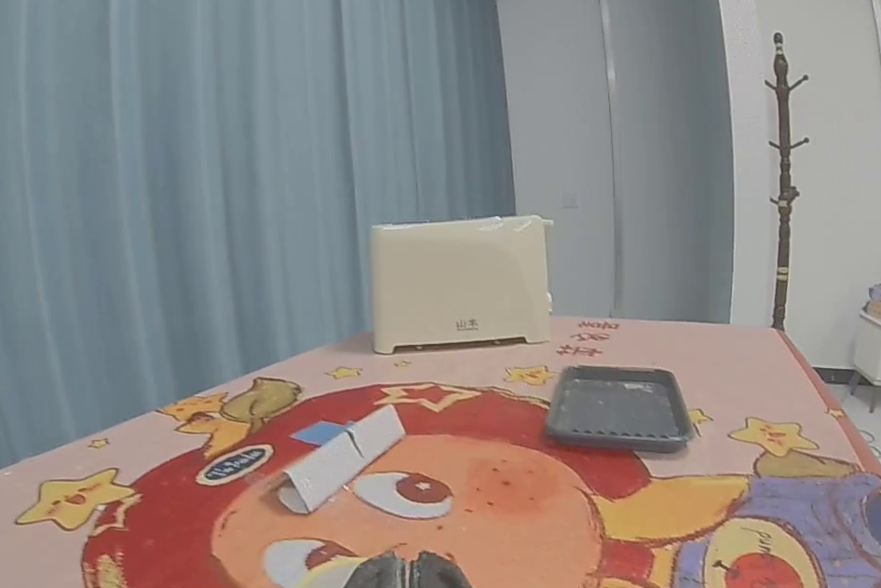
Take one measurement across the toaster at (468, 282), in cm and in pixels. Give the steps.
True size ≈ 21.4 cm
Opposite edges: (372, 289), (546, 278)
Size in the image = √((546 − 372)² + (289 − 278)²) = 174 px
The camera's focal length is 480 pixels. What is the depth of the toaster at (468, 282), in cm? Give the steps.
Depth = focal length × true size ÷ size in the image = 480 × 21.4 ÷ 174 = 59.0 cm
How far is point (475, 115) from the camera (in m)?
2.354
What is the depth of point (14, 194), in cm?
66.6
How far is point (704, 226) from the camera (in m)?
2.351
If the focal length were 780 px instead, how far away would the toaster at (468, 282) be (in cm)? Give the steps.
Depth = focal length × true size ÷ size in the image = 780 × 21.4 ÷ 174 = 95.9 cm
